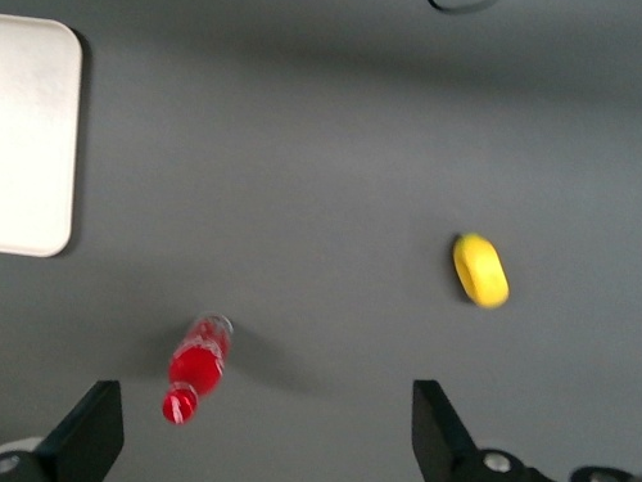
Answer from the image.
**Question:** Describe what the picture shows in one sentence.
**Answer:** A gripper's two black jaws reach over a grey surface holding a small red bottle, a rounded yellow object and a pale tray-like item with rounded corners.

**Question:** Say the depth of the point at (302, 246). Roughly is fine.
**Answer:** It's 594 mm away.

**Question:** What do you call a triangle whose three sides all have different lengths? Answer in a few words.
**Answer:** A scalene triangle

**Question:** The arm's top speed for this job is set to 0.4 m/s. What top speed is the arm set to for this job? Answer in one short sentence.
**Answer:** The arm's top speed is set to 0.4 m/s.

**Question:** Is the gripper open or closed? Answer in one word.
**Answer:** Open

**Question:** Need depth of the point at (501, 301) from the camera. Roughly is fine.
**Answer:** Estimated at 581 mm.

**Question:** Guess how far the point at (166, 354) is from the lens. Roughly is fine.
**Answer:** Somewhere near 605 mm.

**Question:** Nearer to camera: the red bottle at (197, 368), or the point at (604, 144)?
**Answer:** Should be the red bottle at (197, 368).

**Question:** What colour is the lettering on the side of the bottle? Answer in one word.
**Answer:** White

